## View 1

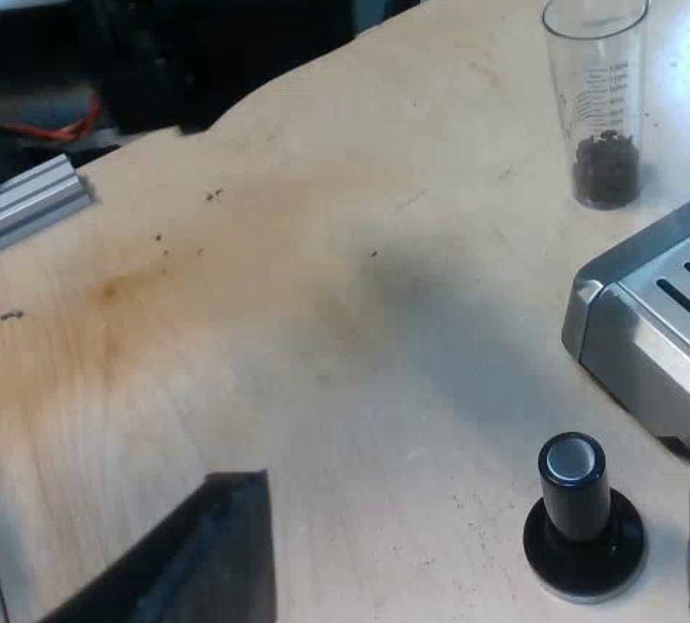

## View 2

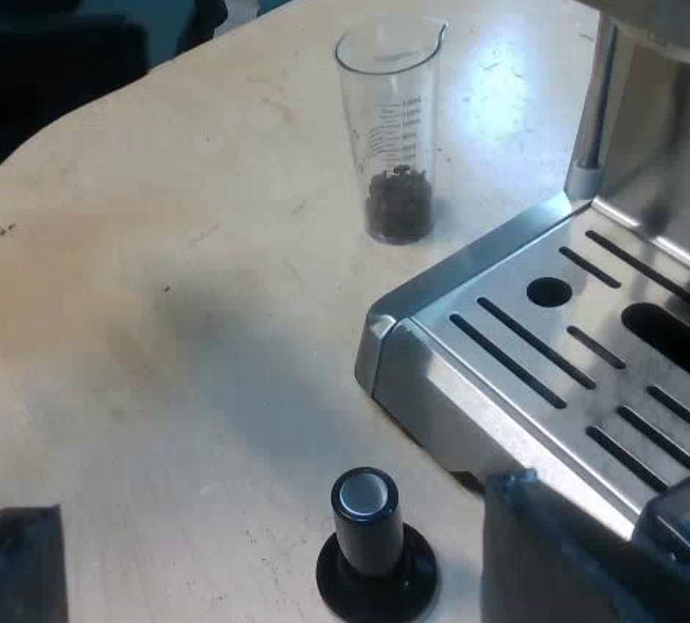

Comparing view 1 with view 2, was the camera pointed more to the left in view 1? Yes.
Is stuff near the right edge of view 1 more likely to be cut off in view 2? No.
